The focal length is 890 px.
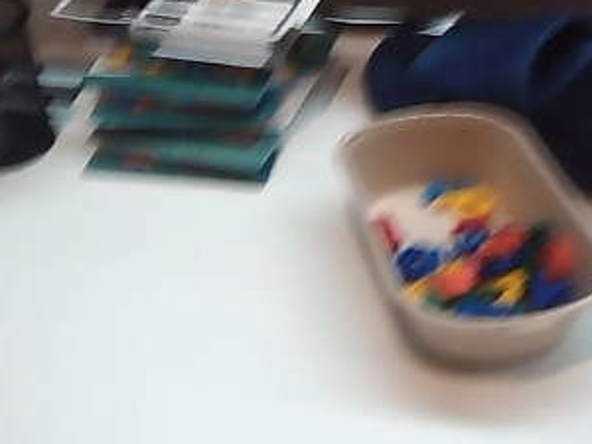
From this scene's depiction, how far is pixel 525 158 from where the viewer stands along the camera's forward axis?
527 millimetres

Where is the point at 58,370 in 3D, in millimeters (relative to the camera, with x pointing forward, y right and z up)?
(468, -126, -78)

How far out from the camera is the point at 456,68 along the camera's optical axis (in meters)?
0.595

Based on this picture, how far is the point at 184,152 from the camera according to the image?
1.975 ft

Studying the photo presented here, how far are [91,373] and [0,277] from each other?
4.17 inches

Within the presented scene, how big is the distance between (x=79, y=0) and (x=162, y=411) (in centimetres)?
32.4

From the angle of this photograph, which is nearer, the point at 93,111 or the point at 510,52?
the point at 510,52

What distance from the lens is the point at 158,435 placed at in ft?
1.415

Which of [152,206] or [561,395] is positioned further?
[152,206]

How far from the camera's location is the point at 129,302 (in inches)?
20.00

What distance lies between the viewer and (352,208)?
568 mm

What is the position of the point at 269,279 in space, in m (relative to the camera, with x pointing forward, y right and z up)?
(0.518, -0.015, -0.033)

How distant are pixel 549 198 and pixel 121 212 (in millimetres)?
264

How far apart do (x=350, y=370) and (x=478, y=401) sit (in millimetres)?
66

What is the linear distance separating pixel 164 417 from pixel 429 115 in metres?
0.249

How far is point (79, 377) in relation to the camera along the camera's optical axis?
1.521 ft

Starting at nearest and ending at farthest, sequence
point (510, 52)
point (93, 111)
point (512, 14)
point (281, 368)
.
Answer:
1. point (281, 368)
2. point (510, 52)
3. point (93, 111)
4. point (512, 14)

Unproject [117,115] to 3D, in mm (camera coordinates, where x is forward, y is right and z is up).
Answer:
(621, -124, 74)

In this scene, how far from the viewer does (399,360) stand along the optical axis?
1.522ft

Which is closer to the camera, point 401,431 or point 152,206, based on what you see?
point 401,431

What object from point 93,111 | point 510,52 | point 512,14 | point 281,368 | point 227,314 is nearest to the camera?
point 281,368

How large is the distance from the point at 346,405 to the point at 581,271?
0.460 feet

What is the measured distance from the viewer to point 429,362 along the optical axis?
0.461 metres
